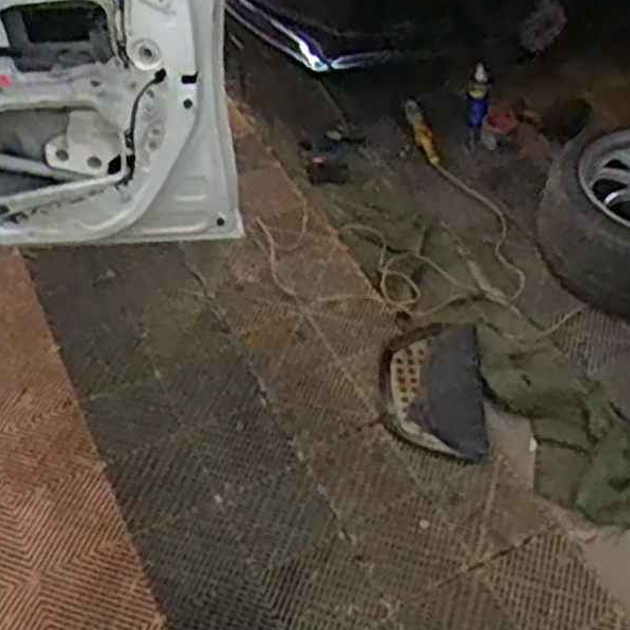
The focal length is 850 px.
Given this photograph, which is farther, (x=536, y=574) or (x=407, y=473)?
(x=407, y=473)

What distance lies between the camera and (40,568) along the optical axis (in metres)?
1.702

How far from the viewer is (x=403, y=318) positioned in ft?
7.000

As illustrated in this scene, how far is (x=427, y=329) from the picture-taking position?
6.978 ft

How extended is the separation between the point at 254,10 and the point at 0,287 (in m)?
1.098

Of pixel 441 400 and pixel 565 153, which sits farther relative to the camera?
pixel 565 153

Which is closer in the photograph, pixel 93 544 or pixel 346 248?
pixel 93 544

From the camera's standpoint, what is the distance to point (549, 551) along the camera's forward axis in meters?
1.664

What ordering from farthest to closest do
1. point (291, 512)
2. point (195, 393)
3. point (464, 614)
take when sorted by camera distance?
point (195, 393)
point (291, 512)
point (464, 614)

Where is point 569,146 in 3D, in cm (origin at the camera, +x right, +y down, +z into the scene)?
(69.7, -45.9, 233.0)

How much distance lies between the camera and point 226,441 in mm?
1891

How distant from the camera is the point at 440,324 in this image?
212.1 cm

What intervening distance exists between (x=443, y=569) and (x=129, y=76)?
1.143 metres

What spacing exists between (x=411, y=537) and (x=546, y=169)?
107.3 cm

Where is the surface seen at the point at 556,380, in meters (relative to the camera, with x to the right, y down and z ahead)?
(0.541, 0.148, 1.888)

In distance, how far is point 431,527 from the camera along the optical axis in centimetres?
172.1

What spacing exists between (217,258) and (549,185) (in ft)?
2.958

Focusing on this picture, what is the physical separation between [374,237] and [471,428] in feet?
2.135

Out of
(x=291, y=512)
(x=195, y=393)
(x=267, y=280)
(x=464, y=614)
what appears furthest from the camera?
(x=267, y=280)

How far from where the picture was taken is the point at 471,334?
211.5 centimetres

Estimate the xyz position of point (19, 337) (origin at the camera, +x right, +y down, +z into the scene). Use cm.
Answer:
(-76.1, 6.0, 218.5)

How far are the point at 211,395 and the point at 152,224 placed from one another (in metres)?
0.418

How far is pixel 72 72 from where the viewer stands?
5.423 ft
